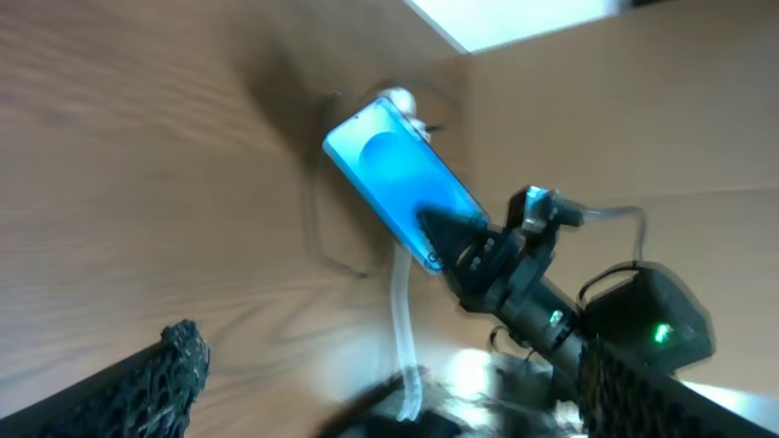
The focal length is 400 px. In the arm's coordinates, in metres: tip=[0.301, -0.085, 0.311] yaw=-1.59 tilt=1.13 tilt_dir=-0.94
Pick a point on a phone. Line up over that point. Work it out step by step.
Phone: pixel (377, 147)
Spot straight below the gripper: left of the image
Offset right in the image ≈ 0.201 m
Offset up in the image ≈ 0.127 m
Image right, in the arm's axes = (cos(yaw), sin(yaw)) = (cos(-1.59), sin(-1.59)) = (-0.019, -1.000)
Image up, in the arm's axes = (-sin(yaw), cos(yaw)) = (1.000, -0.019)
Move = offset right × image right + offset up × image up = 0.201 × (-0.019, -1.000) + 0.127 × (1.000, -0.019) = (0.123, -0.203) m
New position = tip + move = (0.301, -0.085) + (0.123, -0.203) = (0.424, -0.288) m
Distance to move = √(0.123² + (-0.203)²) = 0.237 m
Lined up before moving (within 0.02 m)? 0.237 ≥ 0.02, so no
